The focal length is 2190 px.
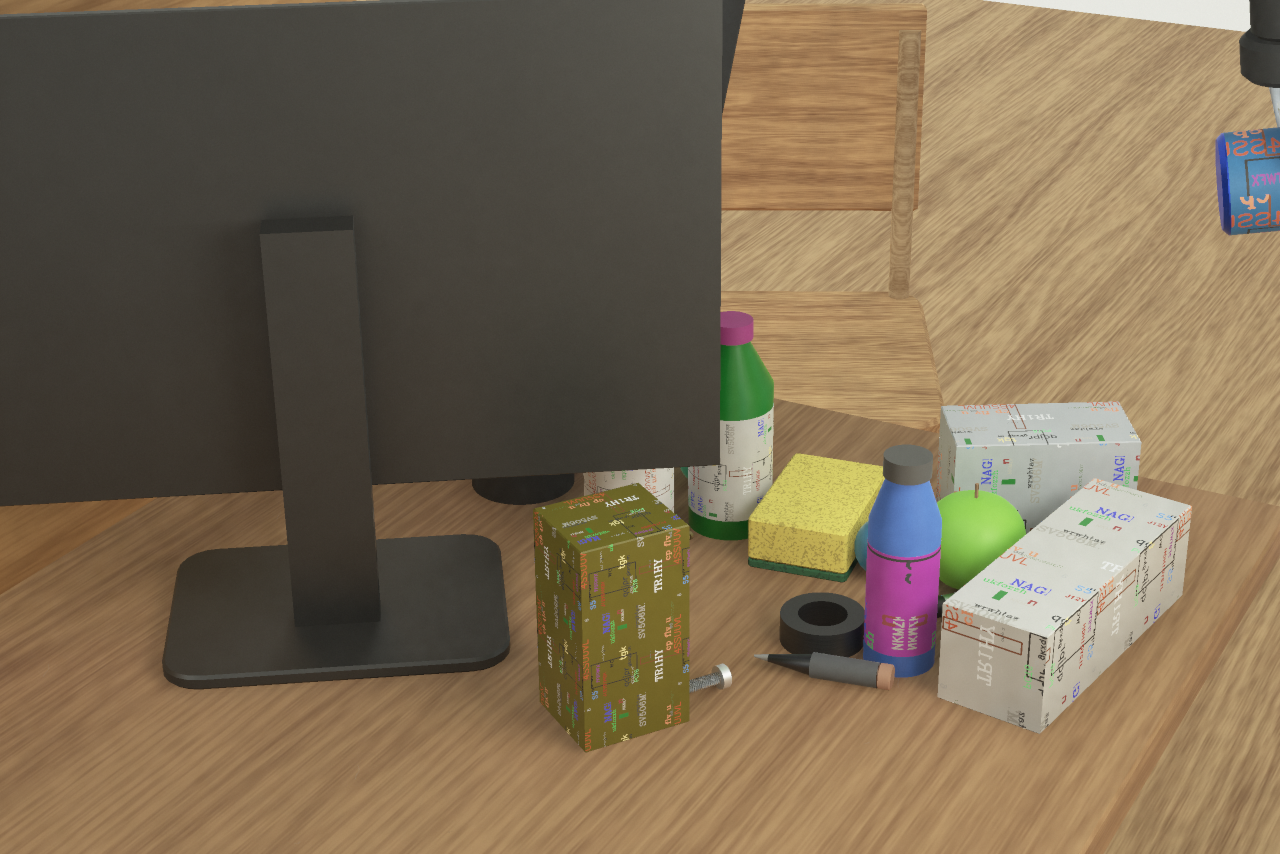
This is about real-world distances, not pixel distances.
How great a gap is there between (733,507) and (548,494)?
0.148 m

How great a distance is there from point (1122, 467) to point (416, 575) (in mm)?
485

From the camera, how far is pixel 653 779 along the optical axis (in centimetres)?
127.6

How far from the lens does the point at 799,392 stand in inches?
103.87

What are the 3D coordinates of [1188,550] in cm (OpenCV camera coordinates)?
(38.0, 8.6, 151.8)

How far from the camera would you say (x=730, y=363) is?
1.493 metres

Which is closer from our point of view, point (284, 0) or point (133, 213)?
point (133, 213)

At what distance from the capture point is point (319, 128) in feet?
4.282

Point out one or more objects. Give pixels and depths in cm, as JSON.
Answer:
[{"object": "bottle", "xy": [741, 439], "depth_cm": 150.5}]

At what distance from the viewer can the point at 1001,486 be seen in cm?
149.8

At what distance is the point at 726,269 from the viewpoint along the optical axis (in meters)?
4.268

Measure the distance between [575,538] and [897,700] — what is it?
0.787ft

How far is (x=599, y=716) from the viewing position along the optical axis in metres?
1.295

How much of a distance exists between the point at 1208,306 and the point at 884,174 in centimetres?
143.9

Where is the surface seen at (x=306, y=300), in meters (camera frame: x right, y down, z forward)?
(-0.201, -0.076, 1.323)

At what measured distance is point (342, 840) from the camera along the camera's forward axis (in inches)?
48.24

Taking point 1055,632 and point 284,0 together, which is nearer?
point 1055,632

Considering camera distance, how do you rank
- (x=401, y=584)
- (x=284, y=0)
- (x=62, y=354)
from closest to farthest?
(x=62, y=354) < (x=401, y=584) < (x=284, y=0)
